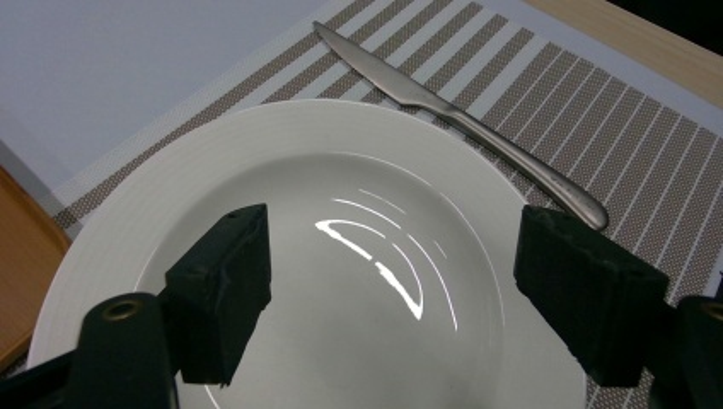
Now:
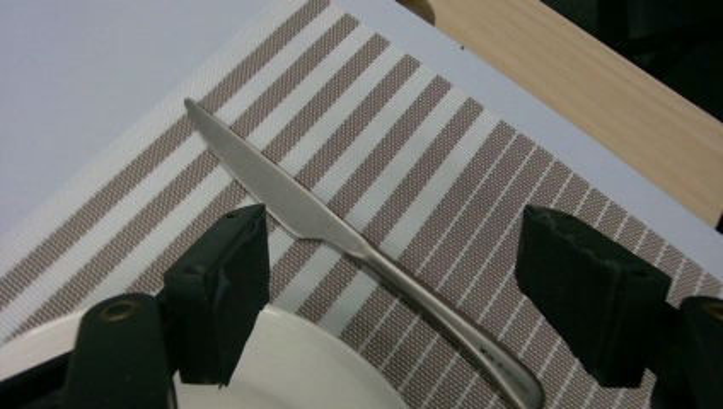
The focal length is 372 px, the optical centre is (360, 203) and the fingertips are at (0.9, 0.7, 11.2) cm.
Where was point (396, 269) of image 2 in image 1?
[479, 127]
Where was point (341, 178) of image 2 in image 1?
[434, 68]
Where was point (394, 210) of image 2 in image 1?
[476, 90]
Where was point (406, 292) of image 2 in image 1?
[488, 141]
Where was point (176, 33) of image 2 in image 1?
out of view
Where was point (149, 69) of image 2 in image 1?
[287, 5]
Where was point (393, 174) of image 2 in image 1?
[473, 67]
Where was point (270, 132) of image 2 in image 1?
[377, 42]
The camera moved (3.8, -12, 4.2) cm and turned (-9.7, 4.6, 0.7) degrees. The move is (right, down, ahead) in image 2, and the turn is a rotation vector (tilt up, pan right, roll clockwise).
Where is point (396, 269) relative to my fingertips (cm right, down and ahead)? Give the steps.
In image 1: (479, 127)
Lens distortion: small
Without the rotation = (479, 127) rotated by (9.7, -4.6, -0.7) degrees = (451, 60)
Shift in y = 60 - 269 = -209 px
Pixels from centre = 60 - 203 = -143 px
Depth = (focal length * move down - pixels from centre * move ahead) / shift = (372 * (-12) - (-143) * 4.2) / (-209) = (-4464 - (-600.6)) / (-209) = -3863.4 / (-209) = 18.5 cm
Right of the camera = (x - centre x) * depth / focal length = (396 - 360) * 18.5 / 372 = 1.8 cm
Down from the camera = (y - centre y) * depth / focal length = (269 - 203) * 18.5 / 372 = 3.3 cm
From the fingertips = (right, down, depth) - fingertips = (1.8, 3.3, 18.5) - (0.9, 0.7, 11.2) = (0.9, 2.6, 7.3) cm
Between the fingers? no
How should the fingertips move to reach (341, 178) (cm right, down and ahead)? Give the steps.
In image 1: (434, 68)
Lens distortion: small
Without the rotation = (434, 68) rotated by (9.7, -4.6, -0.7) degrees = (406, -7)
Shift in y = -7 - 178 = -185 px
Pixels from centre = -7 - 203 = -210 px
Depth = (focal length * move down - pixels from centre * move ahead) / shift = (372 * (-12) - (-210) * 4.2) / (-185) = (-4464 - (-882)) / (-185) = -3582 / (-185) = 19.4 cm
Right of the camera = (x - centre x) * depth / focal length = (341 - 360) * 19.4 / 372 = -1.0 cm
Down from the camera = (y - centre y) * depth / focal length = (178 - 203) * 19.4 / 372 = -1.3 cm
From the fingertips = (right, down, depth) - fingertips = (-1.0, -1.3, 19.4) - (0.9, 0.7, 11.2) = (-1.9, -2.0, 8.2) cm
Between the fingers? no
